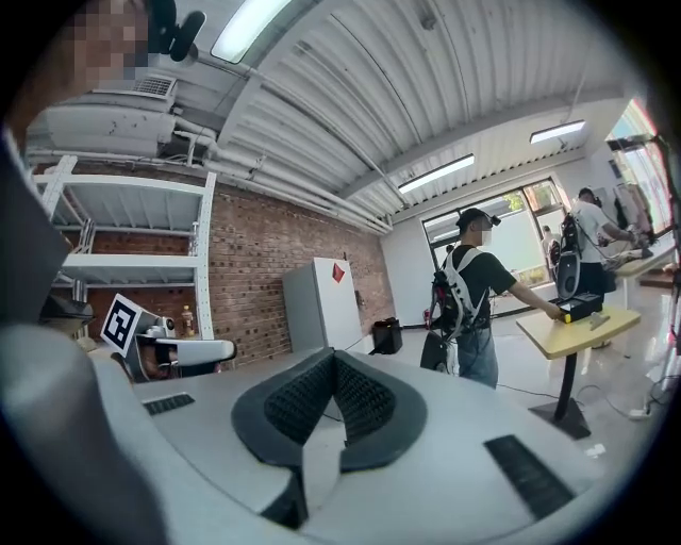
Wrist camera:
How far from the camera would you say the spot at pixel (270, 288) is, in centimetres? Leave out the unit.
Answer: 154.5
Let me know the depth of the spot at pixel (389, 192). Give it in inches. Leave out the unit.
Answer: 109.1
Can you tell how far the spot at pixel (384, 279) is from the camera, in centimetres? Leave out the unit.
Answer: 362.3
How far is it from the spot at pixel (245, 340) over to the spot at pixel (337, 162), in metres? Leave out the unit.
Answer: 2.298
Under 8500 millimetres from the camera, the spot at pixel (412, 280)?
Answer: yes
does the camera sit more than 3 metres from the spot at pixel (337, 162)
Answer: no
